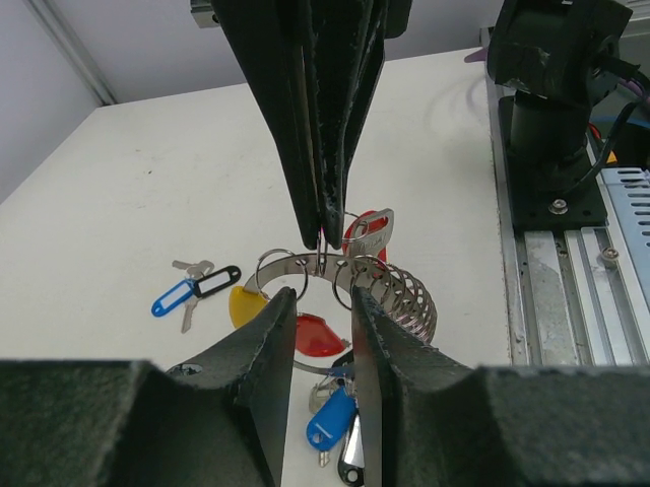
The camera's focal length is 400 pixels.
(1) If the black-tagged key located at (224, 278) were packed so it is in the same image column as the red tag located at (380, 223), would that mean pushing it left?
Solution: No
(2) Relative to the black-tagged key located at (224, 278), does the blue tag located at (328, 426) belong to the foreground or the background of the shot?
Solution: The foreground
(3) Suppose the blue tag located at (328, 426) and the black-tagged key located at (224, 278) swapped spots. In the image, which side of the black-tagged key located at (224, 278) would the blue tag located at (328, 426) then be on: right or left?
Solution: Left
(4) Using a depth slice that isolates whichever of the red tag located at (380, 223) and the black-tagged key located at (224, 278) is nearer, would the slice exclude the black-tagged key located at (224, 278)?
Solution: Yes
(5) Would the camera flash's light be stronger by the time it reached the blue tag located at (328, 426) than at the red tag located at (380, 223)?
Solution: No
